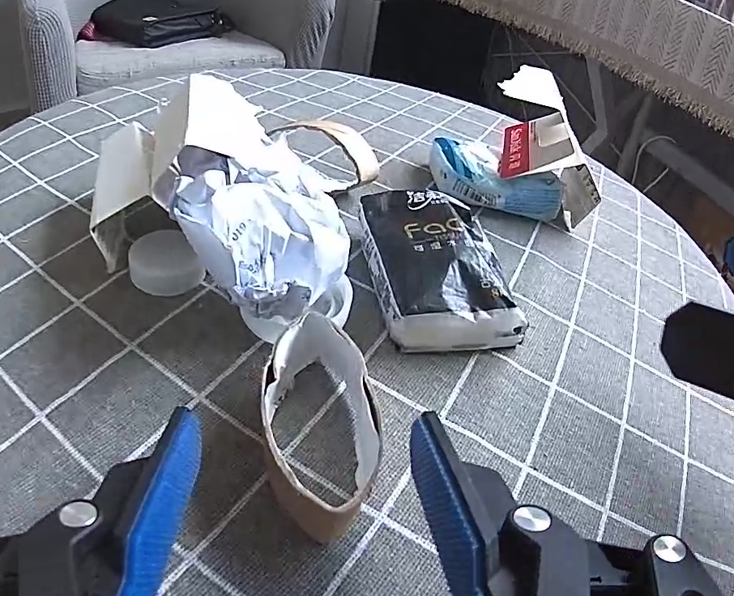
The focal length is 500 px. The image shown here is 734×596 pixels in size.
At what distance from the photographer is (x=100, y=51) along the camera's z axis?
924 mm

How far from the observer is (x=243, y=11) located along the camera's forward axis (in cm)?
111.1

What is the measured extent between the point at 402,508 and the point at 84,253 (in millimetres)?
158

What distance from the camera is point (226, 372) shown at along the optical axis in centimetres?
15.4

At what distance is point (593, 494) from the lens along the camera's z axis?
0.142 m

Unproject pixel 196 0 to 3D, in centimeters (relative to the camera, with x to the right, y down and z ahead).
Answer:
(-45.0, -83.6, 115.1)

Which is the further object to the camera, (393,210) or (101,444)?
(393,210)

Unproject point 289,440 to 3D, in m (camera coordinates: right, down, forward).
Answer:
(-0.022, 0.042, 0.139)

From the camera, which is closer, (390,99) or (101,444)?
(101,444)

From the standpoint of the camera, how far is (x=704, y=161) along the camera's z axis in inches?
35.03

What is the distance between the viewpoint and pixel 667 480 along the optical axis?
0.489 ft

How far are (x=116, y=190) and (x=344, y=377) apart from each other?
0.359 feet

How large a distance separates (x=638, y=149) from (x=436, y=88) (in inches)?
31.83

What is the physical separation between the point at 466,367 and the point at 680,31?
82.5cm

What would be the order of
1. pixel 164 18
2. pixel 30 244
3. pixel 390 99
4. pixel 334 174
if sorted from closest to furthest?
pixel 30 244 < pixel 334 174 < pixel 390 99 < pixel 164 18

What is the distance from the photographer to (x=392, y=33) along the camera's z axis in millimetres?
1429

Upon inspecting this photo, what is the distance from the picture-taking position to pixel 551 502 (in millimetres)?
138
